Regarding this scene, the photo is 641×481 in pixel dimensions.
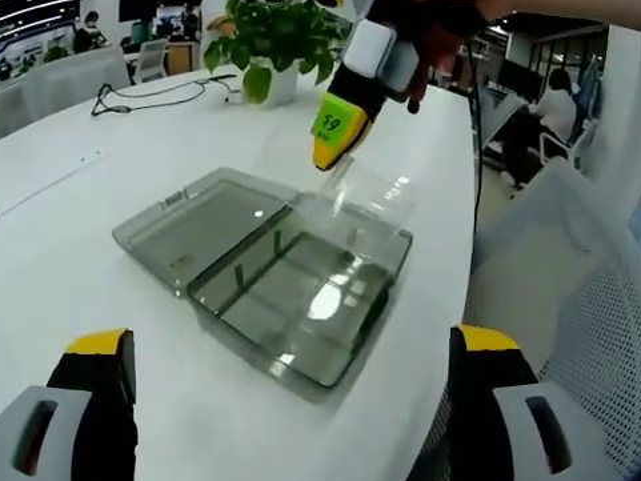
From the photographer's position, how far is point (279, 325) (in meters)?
0.212

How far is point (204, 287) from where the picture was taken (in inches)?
7.38

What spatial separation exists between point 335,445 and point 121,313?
0.192 meters

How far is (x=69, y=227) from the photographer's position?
23.9 centimetres

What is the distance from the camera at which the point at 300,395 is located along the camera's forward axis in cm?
17.4

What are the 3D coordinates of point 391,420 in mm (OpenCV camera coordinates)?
(53, 128, 165)

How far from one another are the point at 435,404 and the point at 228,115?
629 millimetres

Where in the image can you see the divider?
[369, 191]

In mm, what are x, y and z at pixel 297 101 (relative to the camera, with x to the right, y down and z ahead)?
(-55, -370, 688)

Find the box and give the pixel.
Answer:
[257, 337]

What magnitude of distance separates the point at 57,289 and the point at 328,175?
373 millimetres

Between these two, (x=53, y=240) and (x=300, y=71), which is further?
(x=300, y=71)

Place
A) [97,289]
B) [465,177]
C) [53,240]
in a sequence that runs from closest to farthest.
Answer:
1. [97,289]
2. [53,240]
3. [465,177]

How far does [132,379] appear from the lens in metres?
0.072

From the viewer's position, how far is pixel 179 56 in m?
3.195

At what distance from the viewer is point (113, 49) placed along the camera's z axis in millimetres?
702

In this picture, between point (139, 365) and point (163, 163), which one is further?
point (163, 163)

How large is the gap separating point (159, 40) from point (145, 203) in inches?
108.61

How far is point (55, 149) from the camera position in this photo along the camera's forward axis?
37.0 centimetres
